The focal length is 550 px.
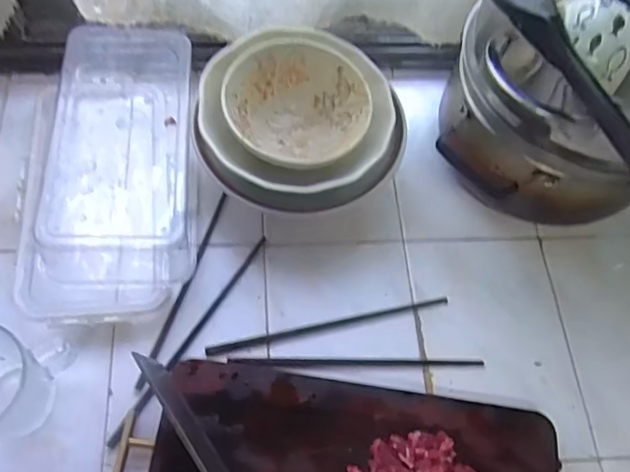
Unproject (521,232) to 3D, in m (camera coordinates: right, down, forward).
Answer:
(0.222, -0.004, 0.609)

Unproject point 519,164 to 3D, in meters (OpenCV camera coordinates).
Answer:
(0.190, -0.066, 0.526)

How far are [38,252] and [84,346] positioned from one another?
0.101 m

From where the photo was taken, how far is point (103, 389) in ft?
1.659

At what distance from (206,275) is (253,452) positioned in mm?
180

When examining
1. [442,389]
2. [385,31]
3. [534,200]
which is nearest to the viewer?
[442,389]

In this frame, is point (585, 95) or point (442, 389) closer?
point (585, 95)

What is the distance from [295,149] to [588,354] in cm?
35.7

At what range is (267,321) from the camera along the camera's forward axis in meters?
0.549

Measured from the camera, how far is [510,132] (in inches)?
20.81

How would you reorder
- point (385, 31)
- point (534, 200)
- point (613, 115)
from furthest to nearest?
point (385, 31) → point (534, 200) → point (613, 115)

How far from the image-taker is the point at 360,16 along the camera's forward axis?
64.8cm

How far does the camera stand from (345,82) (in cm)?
57.7

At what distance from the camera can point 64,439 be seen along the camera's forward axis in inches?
19.06

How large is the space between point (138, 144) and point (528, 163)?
1.344 ft

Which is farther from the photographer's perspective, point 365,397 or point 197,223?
point 197,223

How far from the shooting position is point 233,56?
54.9 centimetres

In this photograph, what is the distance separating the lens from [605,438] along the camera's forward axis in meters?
0.525

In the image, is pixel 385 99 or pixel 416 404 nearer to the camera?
pixel 416 404

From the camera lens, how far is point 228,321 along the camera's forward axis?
545 mm

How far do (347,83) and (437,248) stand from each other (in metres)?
0.197

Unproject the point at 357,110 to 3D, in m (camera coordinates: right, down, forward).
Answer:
(0.043, -0.128, 0.564)

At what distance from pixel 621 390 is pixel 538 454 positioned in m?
0.119
